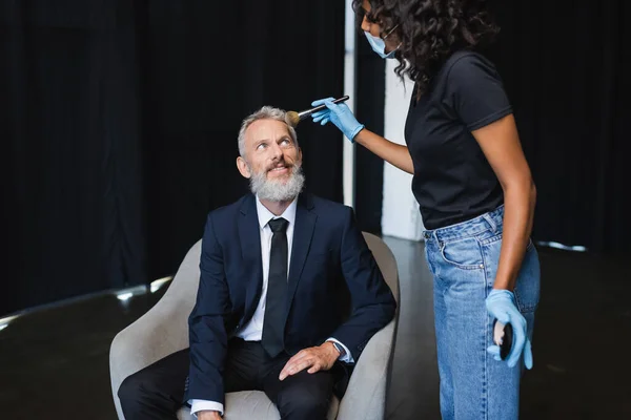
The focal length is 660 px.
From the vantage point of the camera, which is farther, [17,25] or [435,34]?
[17,25]

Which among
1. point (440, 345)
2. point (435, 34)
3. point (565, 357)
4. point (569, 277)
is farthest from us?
point (569, 277)

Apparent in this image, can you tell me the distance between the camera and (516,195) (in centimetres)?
124

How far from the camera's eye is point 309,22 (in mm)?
5043

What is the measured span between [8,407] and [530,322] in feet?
6.94

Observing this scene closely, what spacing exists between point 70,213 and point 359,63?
2958 millimetres

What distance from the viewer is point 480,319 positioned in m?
1.33

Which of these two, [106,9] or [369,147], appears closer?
[369,147]

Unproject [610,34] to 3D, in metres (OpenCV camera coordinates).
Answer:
(2.21, -1.32, 4.97)

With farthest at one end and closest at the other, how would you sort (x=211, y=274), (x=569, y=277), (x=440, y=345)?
(x=569, y=277) > (x=211, y=274) > (x=440, y=345)

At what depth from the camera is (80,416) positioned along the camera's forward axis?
8.30 feet

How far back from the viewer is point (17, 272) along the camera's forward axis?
141 inches

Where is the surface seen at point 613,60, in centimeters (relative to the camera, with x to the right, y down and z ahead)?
(224, -113, 499)

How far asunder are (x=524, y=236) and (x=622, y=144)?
14.5 ft

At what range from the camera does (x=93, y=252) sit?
13.0 ft

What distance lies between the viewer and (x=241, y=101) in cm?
467

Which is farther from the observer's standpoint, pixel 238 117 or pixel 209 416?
pixel 238 117

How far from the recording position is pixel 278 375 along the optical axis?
5.95 ft

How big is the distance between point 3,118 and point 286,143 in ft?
6.71

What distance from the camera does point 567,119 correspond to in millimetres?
5309

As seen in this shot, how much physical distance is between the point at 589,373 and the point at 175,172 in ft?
9.01

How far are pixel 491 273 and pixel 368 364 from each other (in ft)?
1.71

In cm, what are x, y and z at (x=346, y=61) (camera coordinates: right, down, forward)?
(26, -127, 565)
